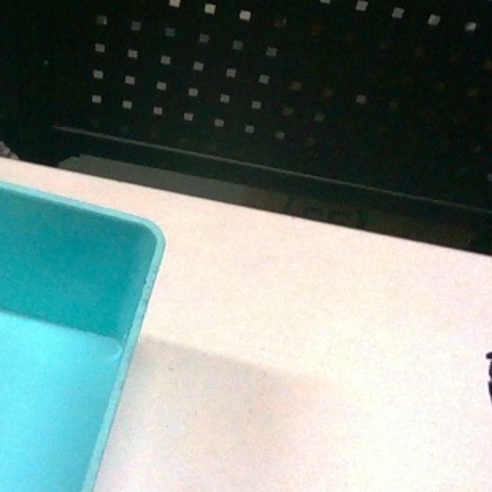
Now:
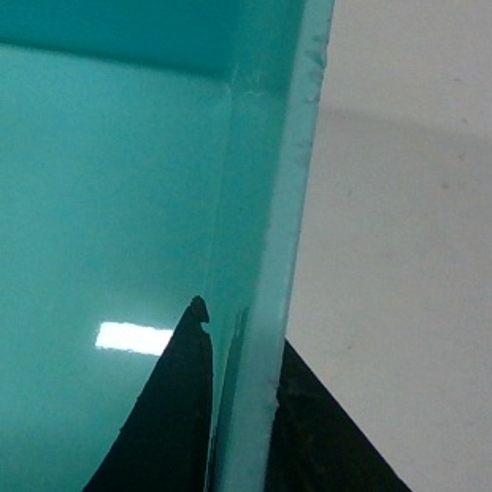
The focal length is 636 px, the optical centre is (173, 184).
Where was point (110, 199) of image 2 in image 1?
[85, 434]
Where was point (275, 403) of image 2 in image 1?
on the gripper
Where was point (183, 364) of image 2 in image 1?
on the gripper
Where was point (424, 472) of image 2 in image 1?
out of view
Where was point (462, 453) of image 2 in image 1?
out of view
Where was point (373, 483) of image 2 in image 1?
on the gripper
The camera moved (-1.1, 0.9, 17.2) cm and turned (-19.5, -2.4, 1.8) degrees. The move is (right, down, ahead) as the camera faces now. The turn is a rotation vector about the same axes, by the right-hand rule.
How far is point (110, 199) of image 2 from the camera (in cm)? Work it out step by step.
Same point in image 1: (85, 434)
Lens distortion: small
Corrected for the turn = (85, 434) rotated by (19.5, 2.4, -1.8) degrees = (121, 207)
Parallax in x = 121 − 110 = 11 px
Pixels from centre = 121 − 173 = -52 px
Depth = (focal length × move right − pixels from centre × move ahead) ÷ parallax = (636 × (-1.1) − (-52) × 17.2) ÷ 11 = (-699.6 − (-894.4)) ÷ 11 = 194.8 ÷ 11 = 17.7 cm
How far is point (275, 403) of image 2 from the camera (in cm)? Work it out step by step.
Same point in image 1: it moves with the camera, so can't triangulate
Estimated depth ≈ 7.6 cm
